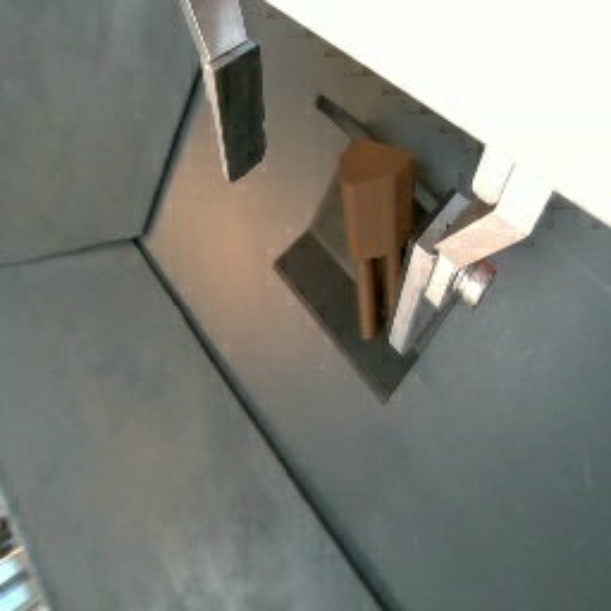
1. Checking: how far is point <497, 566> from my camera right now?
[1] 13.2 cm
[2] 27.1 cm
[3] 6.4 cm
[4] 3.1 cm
2
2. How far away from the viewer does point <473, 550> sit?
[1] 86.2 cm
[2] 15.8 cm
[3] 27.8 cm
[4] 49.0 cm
3
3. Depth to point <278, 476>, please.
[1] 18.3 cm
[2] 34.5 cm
2
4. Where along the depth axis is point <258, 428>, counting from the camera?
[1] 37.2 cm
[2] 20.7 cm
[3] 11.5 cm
1
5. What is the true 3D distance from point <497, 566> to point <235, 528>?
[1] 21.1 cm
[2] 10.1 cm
1
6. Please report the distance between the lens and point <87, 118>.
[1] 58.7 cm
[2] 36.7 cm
2
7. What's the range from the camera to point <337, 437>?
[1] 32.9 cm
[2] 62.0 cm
1
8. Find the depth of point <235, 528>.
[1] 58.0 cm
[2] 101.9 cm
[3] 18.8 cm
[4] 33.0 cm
4
